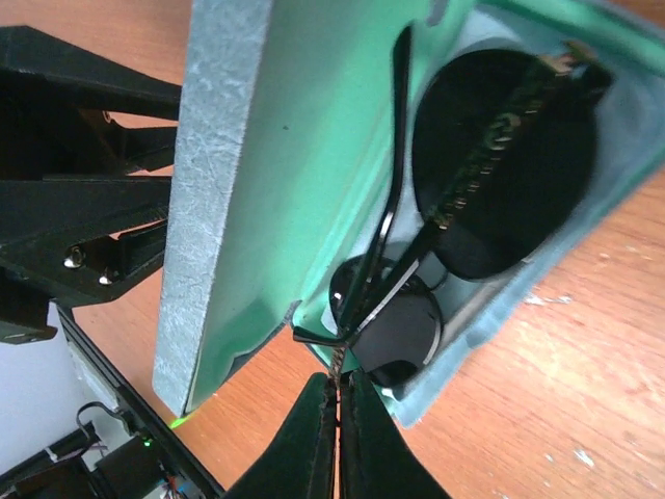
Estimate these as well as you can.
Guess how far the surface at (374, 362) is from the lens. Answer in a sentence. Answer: From the viewpoint of this photo, the surface at (374, 362) is 15.6 centimetres away.
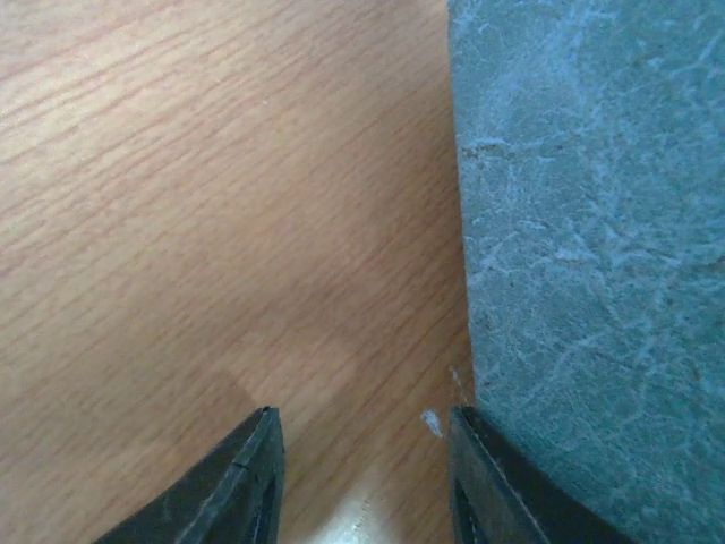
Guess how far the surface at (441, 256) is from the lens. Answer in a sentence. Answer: From the viewpoint of this photo, the surface at (441, 256) is 12.0 centimetres away.
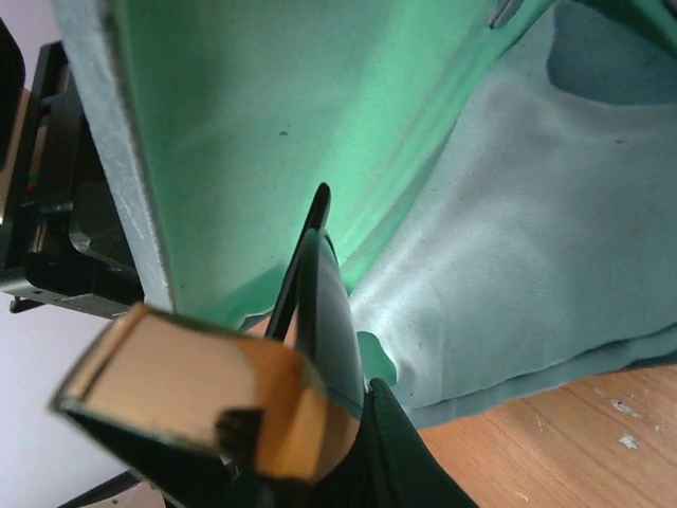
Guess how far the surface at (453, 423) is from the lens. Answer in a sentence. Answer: From the viewpoint of this photo, the surface at (453, 423) is 16.0 centimetres away.
